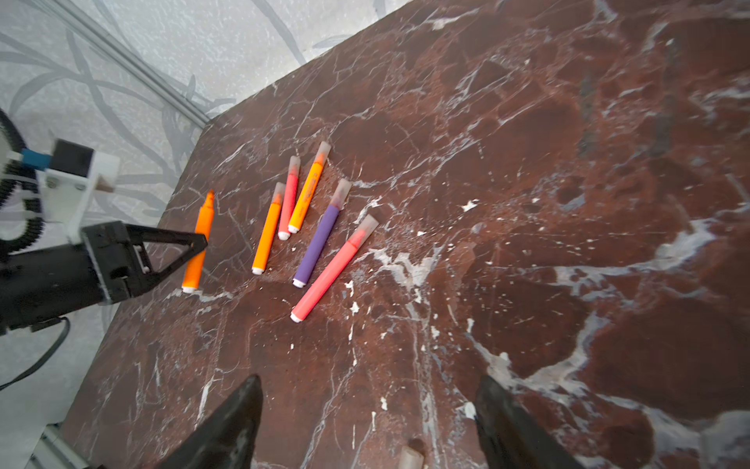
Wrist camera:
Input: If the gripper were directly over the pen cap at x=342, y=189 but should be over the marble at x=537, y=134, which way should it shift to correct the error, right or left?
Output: right
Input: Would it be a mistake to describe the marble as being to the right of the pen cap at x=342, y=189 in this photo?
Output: no
